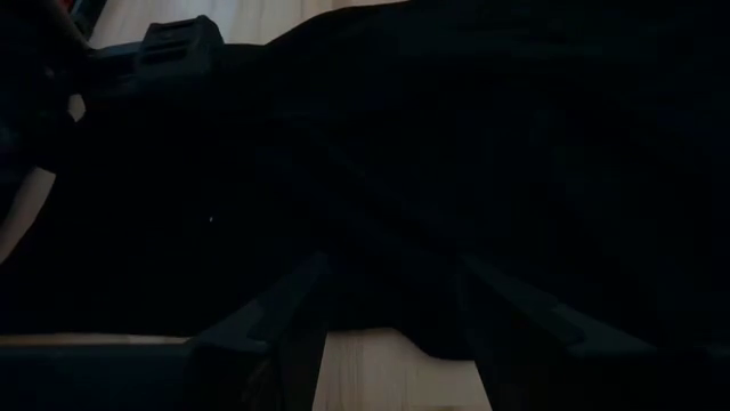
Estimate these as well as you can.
### What's the depth to the spot at pixel column 483, row 33? Tell me briefly.
Depth: 25 cm.

### Compute the depth of the spot at pixel column 564, row 49 in camera coordinates. Tell me briefly.
That's 23 cm.

### how far away is the spot at pixel column 242, row 327 from the camera in this shot
Tell me briefly.
6 cm or so.

### Estimate the extra distance from the camera to the spot at pixel column 5, row 241 compared with the spot at pixel column 266, row 328. Tell me briefly.
Close to 20 cm.

### Depth reading at the spot at pixel column 508, row 361? Tell me briefly.
I'd say 8 cm.

